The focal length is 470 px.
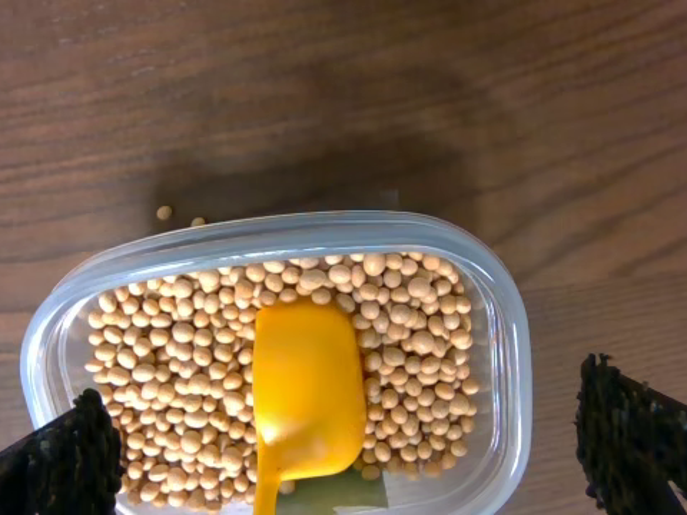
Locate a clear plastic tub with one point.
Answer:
[504, 344]

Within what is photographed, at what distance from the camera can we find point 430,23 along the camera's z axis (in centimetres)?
18.9

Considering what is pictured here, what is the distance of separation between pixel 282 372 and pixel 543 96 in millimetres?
156

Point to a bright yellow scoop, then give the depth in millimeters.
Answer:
(302,386), 151 millimeters

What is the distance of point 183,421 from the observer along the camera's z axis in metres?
0.168

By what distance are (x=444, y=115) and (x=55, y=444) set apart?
0.179 metres

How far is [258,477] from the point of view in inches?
6.02

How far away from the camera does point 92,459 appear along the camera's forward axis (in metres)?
0.087

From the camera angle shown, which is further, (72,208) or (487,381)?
(72,208)

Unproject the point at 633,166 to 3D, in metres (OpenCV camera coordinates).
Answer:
(0.128, -0.040, 0.208)

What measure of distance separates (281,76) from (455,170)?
0.085 meters

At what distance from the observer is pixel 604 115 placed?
202mm

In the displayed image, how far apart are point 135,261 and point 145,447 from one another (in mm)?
75

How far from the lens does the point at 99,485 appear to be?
0.293ft

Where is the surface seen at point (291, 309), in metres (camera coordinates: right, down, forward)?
(-0.018, 0.018, 0.157)

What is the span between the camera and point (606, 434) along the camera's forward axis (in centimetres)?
7.9

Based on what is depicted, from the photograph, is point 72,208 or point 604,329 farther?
point 604,329

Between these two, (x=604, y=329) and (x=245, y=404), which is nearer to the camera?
(x=245, y=404)

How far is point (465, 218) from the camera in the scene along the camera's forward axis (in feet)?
0.690
